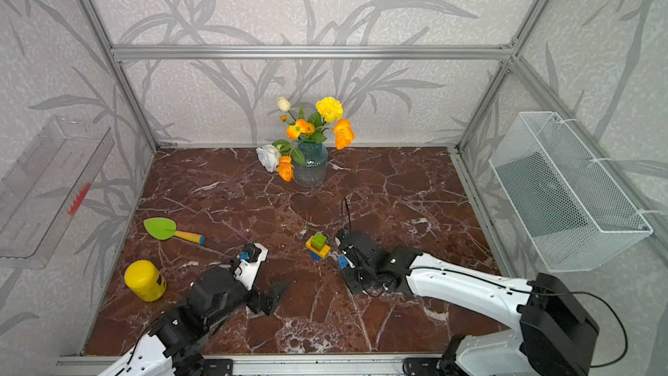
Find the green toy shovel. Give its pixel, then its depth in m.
(160, 228), 1.004 m
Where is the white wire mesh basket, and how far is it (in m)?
(581, 231), 0.619 m
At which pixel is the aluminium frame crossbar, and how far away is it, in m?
(115, 54), 0.950 m
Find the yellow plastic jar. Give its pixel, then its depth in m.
(142, 277), 0.799 m
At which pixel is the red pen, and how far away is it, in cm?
(77, 200), 68.2 cm
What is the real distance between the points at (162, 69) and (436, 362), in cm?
111.4
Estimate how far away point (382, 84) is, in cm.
107.6
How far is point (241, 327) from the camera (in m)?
0.823
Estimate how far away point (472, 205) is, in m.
1.073
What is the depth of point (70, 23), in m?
0.820
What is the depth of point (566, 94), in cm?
80.9
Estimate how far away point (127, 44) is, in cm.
95.2
